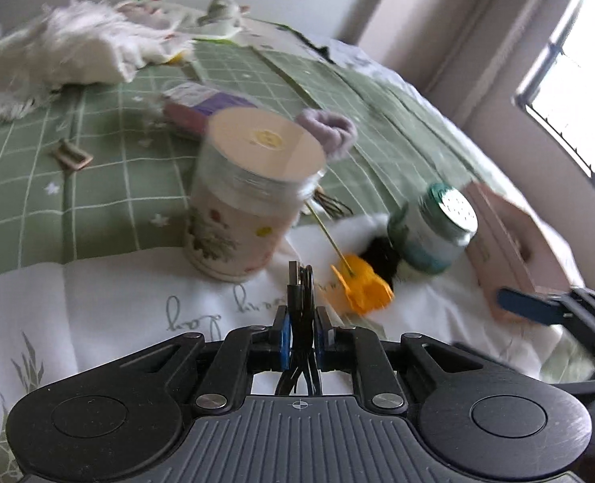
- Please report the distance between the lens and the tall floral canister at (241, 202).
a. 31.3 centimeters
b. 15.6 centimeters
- b.
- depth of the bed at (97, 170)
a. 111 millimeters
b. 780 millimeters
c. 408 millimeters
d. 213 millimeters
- d.
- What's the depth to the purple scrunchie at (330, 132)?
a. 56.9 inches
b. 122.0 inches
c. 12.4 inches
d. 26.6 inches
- c.
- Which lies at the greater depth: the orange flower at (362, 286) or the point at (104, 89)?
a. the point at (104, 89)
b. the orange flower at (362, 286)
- a.
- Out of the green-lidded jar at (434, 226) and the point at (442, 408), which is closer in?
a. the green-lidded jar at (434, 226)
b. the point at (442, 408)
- b.
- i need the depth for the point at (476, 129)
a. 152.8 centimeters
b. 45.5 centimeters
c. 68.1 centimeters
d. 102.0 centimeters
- a.
